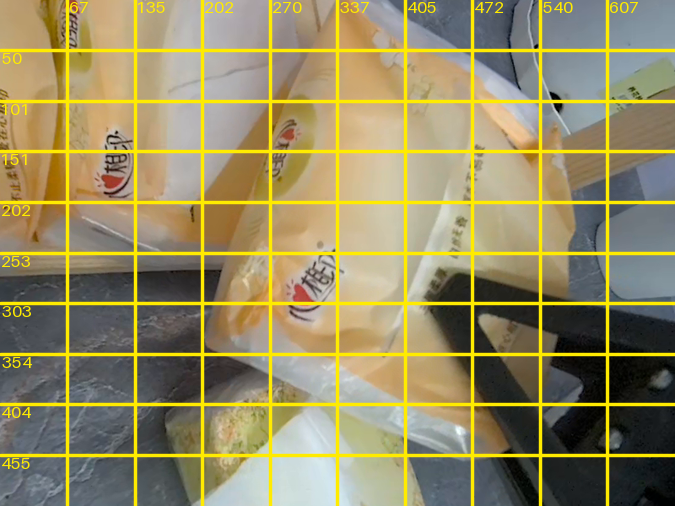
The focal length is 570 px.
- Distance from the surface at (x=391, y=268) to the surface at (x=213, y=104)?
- 9.2 centimetres
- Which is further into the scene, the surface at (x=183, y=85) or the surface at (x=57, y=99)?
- the surface at (x=183, y=85)
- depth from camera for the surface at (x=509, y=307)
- 17.7 centimetres
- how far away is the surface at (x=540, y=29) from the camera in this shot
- 51.2 centimetres
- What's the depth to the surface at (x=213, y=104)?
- 21.5 centimetres
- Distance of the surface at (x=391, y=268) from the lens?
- 18.0 centimetres
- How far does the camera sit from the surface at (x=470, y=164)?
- 18.9 centimetres
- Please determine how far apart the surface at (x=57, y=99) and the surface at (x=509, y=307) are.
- 15.3 centimetres
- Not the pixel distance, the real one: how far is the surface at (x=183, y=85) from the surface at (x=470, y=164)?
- 10.5 centimetres
